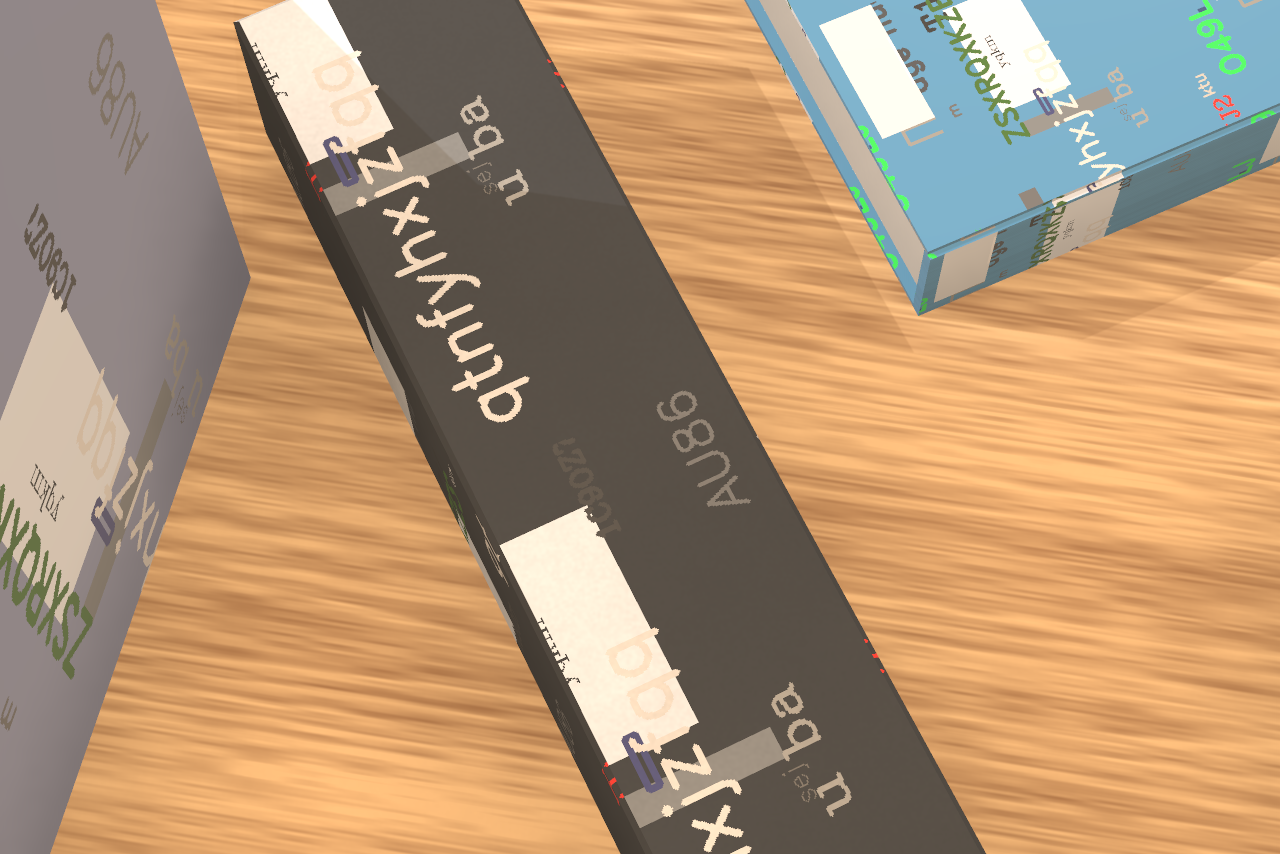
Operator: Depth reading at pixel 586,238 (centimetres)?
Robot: About 37.6 centimetres
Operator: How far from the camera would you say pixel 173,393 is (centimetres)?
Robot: About 38.5 centimetres
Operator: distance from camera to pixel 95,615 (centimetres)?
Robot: About 37.2 centimetres
